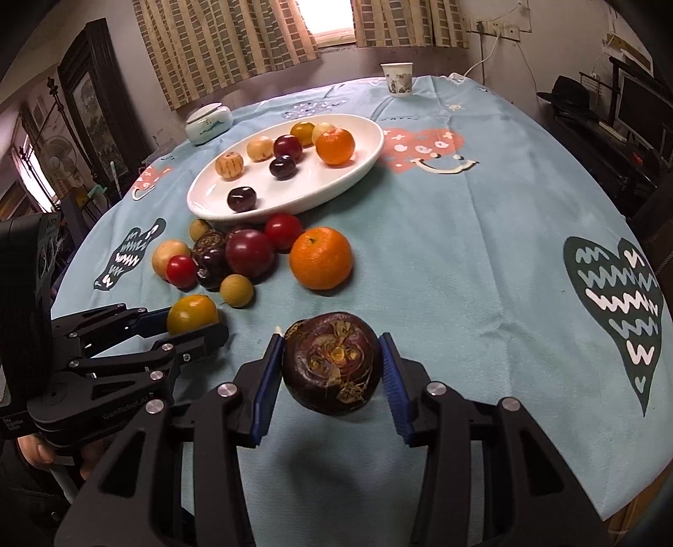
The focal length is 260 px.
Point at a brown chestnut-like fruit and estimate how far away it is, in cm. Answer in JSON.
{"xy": [332, 361], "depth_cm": 9.7}
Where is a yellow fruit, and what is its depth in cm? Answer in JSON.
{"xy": [237, 291], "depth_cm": 18.0}
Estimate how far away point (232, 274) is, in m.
0.189
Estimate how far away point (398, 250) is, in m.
0.192
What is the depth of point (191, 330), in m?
0.140
